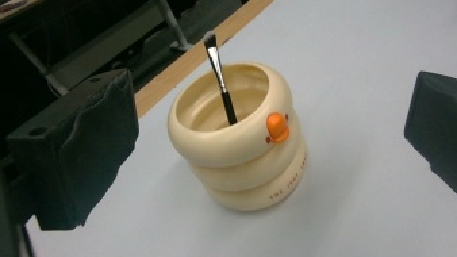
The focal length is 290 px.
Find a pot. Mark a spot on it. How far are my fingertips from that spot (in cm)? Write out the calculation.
Where the fingertips would meet: at (276, 111), depth ~ 11.2 cm
Pot: at (239, 135), depth ~ 19.7 cm
Ahead = object depth - fingertip depth = 19.7 - 11.2 = 8.5 cm
Right of the fingertips ~ -1.7 cm
Down from the fingertips ~ 2.1 cm
Straight-line distance = sqrt(ahead**2 + right**2 + down**2) = sqrt(8.5**2 + (-1.7)**2 + 2.1**2) = 8.9 cm
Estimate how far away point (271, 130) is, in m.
0.199
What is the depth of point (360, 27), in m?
0.416
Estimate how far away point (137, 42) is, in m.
2.172
